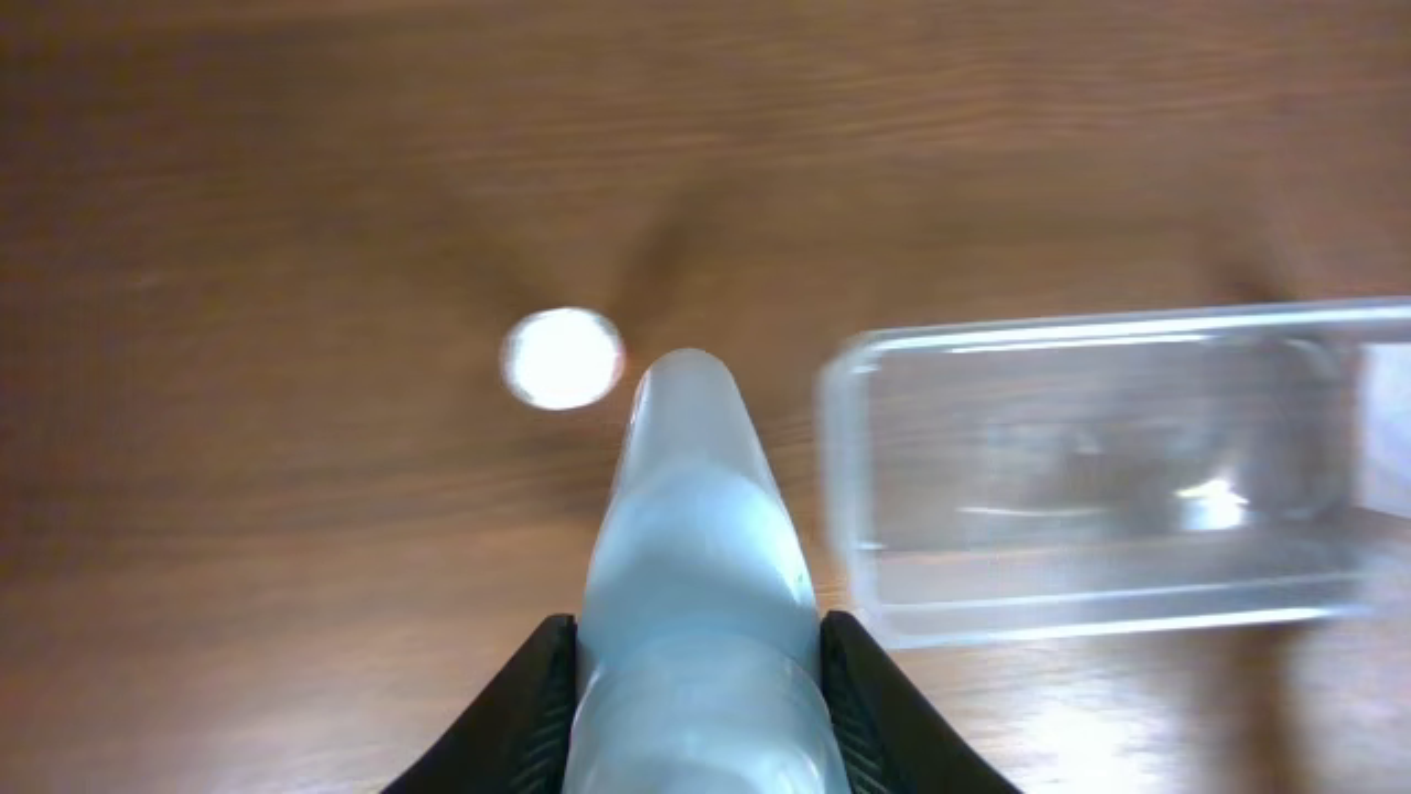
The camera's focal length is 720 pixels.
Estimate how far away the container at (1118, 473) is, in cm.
40.7
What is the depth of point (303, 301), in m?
0.375
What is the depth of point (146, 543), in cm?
37.6
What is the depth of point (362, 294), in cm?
37.6
